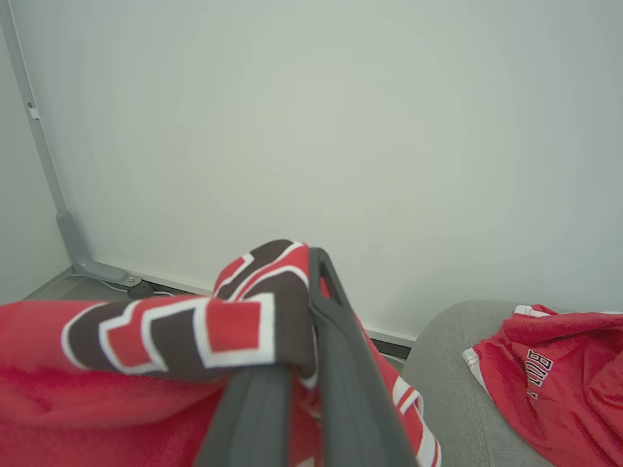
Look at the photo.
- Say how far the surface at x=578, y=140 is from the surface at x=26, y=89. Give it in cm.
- 96.9 cm
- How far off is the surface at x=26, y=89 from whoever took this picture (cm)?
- 59.3 cm
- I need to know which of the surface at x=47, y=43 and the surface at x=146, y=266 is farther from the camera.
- the surface at x=146, y=266
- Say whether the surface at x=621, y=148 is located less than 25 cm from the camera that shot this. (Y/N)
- N
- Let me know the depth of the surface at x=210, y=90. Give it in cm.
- 53.8 cm
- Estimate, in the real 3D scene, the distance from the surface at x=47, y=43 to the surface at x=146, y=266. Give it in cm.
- 50.2 cm
